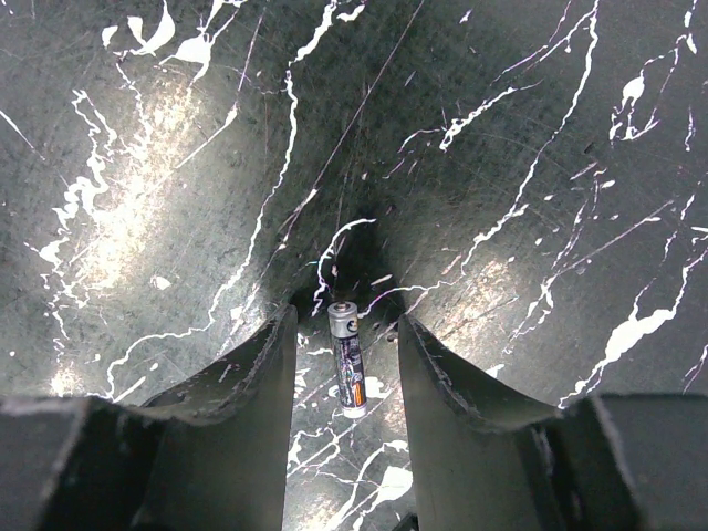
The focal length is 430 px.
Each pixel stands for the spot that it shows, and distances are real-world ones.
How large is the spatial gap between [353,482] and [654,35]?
7.38 inches

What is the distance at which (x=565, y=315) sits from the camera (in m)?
0.155

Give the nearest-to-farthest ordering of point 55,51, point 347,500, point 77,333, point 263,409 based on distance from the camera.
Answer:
1. point 263,409
2. point 55,51
3. point 77,333
4. point 347,500

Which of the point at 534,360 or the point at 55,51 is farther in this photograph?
the point at 534,360

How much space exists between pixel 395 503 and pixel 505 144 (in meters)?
0.109

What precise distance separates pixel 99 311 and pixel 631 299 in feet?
0.617

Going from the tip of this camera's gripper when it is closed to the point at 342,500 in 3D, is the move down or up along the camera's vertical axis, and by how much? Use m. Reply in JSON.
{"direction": "down", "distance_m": 0.077}

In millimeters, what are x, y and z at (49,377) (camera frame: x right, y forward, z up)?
(-114, 158, -40)

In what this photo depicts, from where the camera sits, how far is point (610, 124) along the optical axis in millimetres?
134

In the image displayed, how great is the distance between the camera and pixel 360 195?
139mm

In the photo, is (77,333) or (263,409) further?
(77,333)

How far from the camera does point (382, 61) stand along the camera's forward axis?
12.6cm

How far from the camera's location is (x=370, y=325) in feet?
0.505

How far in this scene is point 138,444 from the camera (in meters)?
0.032

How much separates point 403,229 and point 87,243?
4.10 inches

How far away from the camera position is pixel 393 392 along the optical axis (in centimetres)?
8.1

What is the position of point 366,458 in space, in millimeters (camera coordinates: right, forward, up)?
(3, 173, -76)

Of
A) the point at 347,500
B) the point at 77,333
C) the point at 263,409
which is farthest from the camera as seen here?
the point at 347,500

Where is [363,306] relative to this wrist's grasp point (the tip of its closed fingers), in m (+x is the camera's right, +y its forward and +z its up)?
(0.004, 0.003, 0.007)

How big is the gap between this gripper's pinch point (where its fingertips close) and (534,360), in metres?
0.070

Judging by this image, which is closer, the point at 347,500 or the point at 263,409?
the point at 263,409

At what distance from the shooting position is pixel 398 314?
0.503 feet

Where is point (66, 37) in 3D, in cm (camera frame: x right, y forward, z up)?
(-8.3, 12.2, 6.6)

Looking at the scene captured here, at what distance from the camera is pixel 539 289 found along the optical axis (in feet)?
0.497

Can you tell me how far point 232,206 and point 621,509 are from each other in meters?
0.129

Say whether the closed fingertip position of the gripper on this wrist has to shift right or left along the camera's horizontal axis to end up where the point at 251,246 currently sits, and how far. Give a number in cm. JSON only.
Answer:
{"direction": "left", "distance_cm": 3.4}
